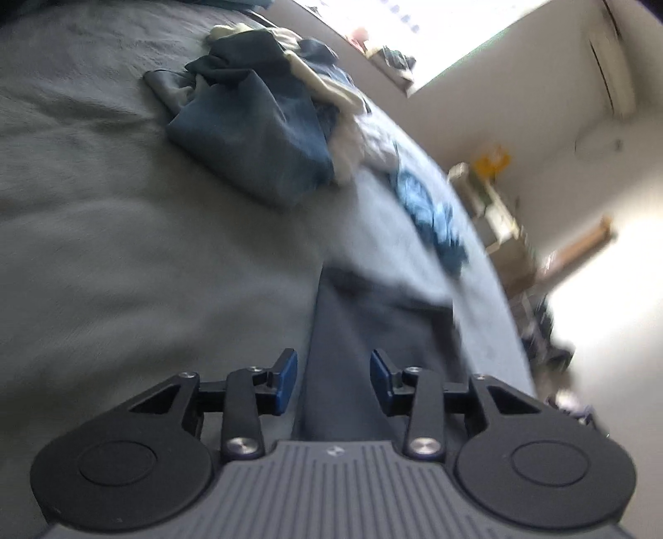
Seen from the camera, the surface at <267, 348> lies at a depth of 211 mm.
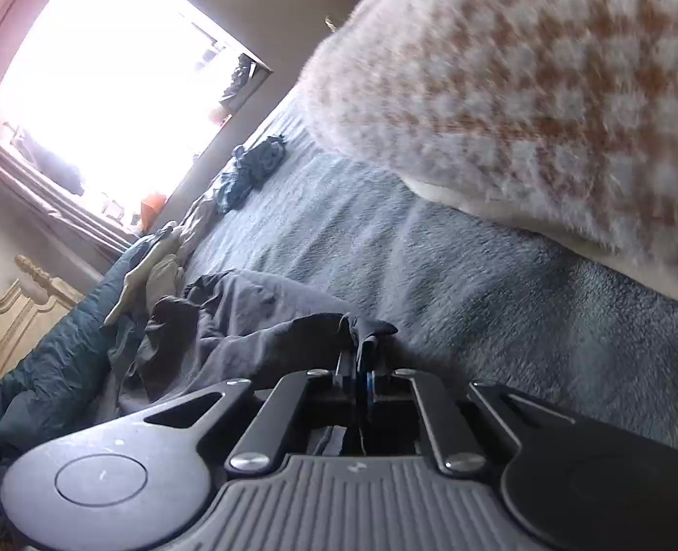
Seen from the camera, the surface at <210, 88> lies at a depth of 2269 mm.
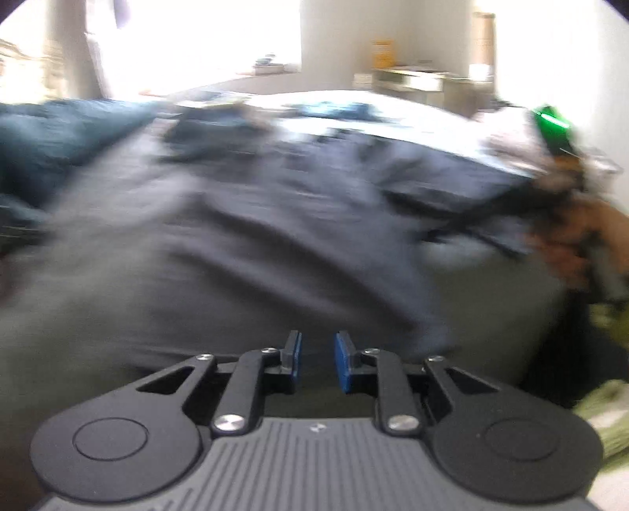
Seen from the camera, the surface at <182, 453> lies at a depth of 46 mm.
